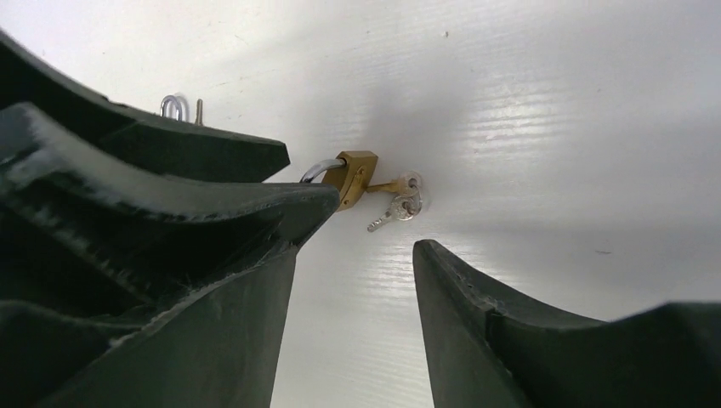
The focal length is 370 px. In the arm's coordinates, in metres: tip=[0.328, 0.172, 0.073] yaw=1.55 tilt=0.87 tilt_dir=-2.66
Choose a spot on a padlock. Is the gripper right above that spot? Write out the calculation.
Padlock: pixel (353, 174)
Spot straight below the gripper: (413, 219)
Gap right in the image ≈ -0.027 m
Gap up in the image ≈ 0.026 m
Image right, in the arm's axes = (cos(yaw), sin(yaw)) = (cos(1.55), sin(1.55)) = (0.021, 1.000)
Image up, in the arm's axes = (-sin(yaw), cos(yaw)) = (-1.000, 0.021)
Move = gap right · image right + gap up · image up = -0.027 · (0.021, 1.000) + 0.026 · (-1.000, 0.021) = (-0.027, -0.026) m
Goal = tip + move = (0.328, 0.172) + (-0.027, -0.026) = (0.301, 0.146) m
Distance to move = √((-0.027)² + (-0.026)²) = 0.037 m
Lined up (within 0.02 m)? 0.037 ≥ 0.02, so no
